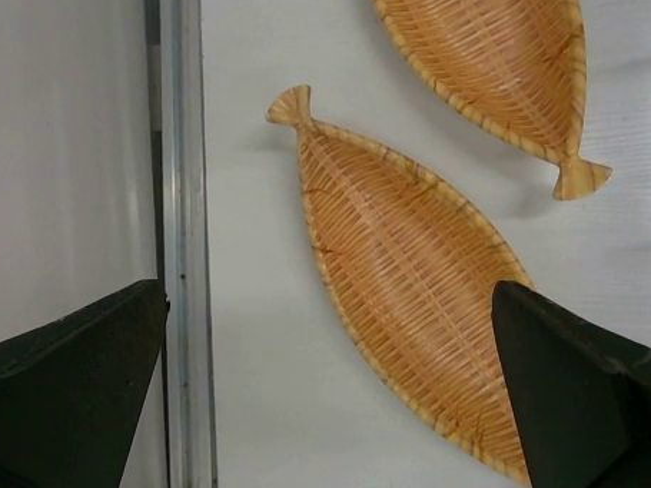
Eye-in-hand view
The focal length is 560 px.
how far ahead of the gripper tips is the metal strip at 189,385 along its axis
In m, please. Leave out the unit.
0.102
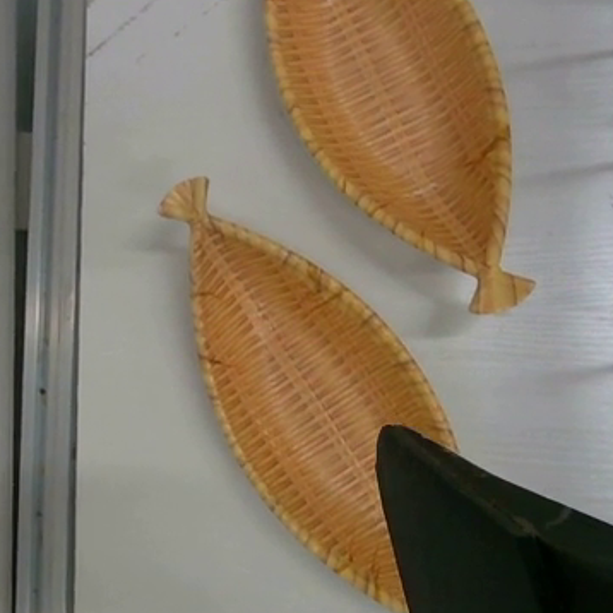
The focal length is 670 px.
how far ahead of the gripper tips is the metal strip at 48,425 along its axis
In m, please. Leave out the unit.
0.180
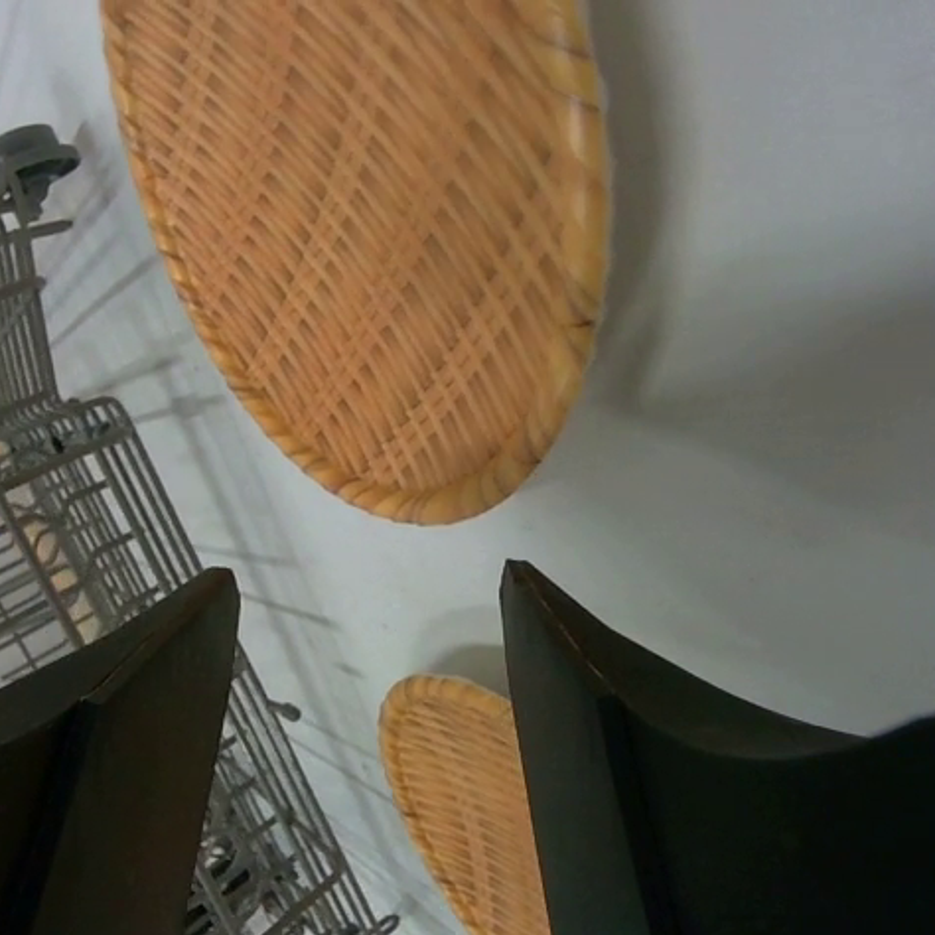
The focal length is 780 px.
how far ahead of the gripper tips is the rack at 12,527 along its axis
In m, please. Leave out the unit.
0.083
